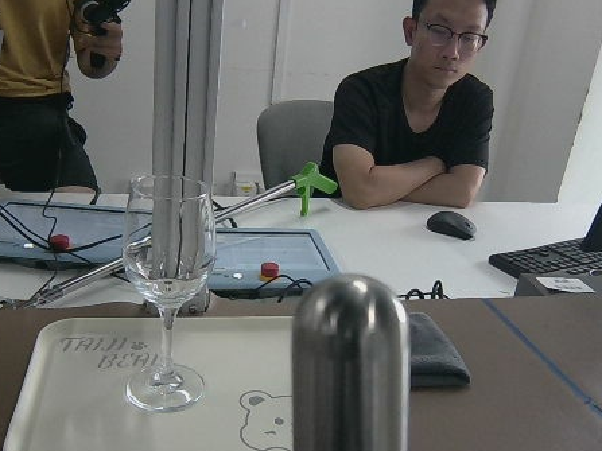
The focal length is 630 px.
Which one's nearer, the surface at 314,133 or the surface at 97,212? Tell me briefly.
The surface at 97,212 is the nearer one.
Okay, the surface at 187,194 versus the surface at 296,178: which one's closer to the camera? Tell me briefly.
It looks like the surface at 187,194 is nearer.
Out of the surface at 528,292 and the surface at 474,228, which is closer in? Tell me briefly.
The surface at 528,292, by the look of it.
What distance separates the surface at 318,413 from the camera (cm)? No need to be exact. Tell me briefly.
Roughly 11 cm.
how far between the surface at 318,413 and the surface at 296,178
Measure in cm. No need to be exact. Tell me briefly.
Just about 118 cm.
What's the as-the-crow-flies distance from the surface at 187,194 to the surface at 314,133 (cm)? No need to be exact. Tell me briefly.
Best guess: 138 cm.
